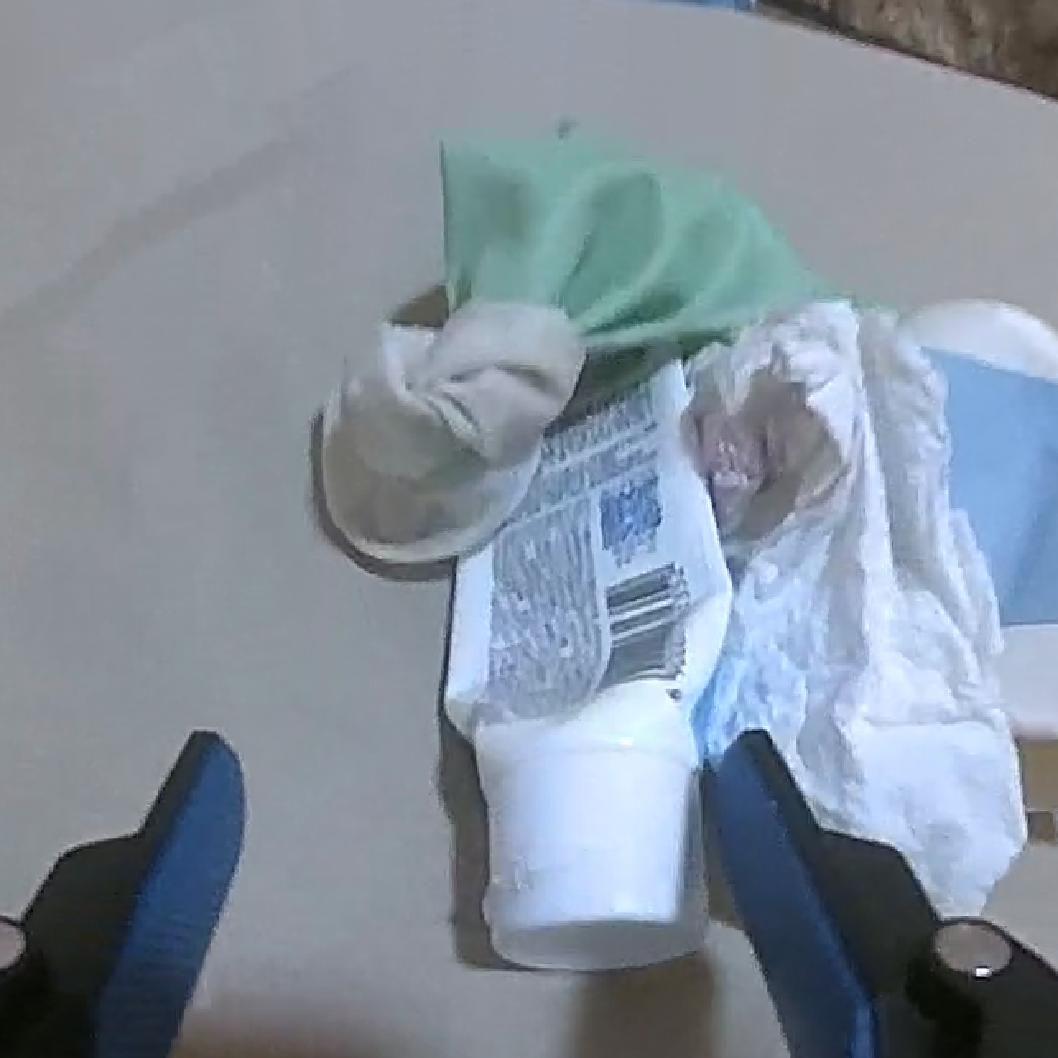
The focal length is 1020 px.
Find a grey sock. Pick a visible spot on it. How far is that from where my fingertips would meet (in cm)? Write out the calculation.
Where the fingertips would meet: at (481, 775), depth ≈ 13.1 cm
Grey sock: at (451, 415), depth ≈ 15.2 cm
Forward = object depth − fingertip depth = 15.2 − 13.1 = 2.1 cm
Right of the fingertips ≈ -0.4 cm
Down from the fingertips ≈ -4.9 cm
Total distance = √(forward² + right² + down²) = √(2.1² + (-0.4)² + (-4.9)²) = 5.3 cm
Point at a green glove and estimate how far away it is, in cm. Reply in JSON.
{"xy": [607, 237], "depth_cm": 16.2}
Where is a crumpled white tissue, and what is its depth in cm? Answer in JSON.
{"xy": [869, 563], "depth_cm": 13.5}
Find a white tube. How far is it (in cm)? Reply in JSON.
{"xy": [580, 647], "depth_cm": 14.5}
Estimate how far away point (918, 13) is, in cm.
179.4
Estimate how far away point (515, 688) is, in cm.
14.7
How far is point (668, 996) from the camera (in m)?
0.13
